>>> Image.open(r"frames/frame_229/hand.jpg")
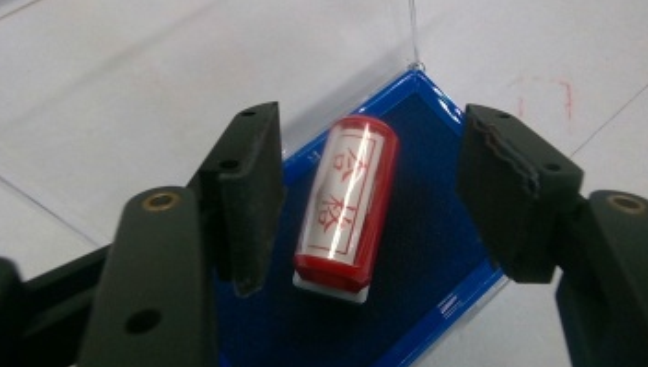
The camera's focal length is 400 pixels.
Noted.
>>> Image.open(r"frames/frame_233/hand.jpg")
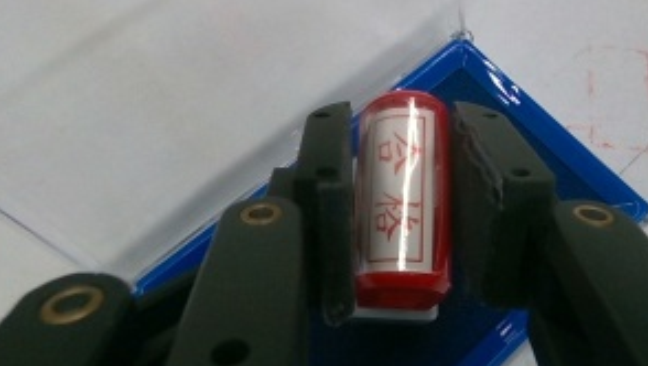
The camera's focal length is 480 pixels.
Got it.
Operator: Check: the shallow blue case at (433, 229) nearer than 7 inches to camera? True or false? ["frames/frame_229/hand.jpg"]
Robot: true
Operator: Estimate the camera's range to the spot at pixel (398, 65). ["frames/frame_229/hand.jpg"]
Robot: 7.3 inches or so.
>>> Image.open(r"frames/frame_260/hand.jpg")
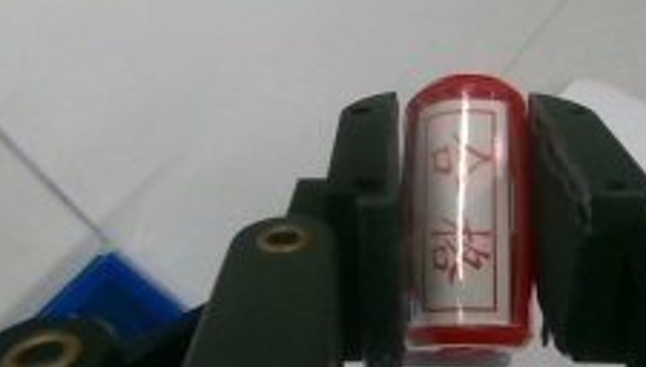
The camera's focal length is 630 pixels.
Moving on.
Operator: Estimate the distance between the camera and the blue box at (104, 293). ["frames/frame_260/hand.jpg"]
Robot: It's 9.4 inches away.
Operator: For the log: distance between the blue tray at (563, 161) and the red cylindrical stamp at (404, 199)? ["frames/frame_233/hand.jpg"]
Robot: Roughly 2.8 inches.
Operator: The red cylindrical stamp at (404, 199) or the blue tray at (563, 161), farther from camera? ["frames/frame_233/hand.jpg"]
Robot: The blue tray, it's more distant.
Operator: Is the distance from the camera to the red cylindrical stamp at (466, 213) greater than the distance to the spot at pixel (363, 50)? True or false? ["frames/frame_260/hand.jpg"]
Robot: false
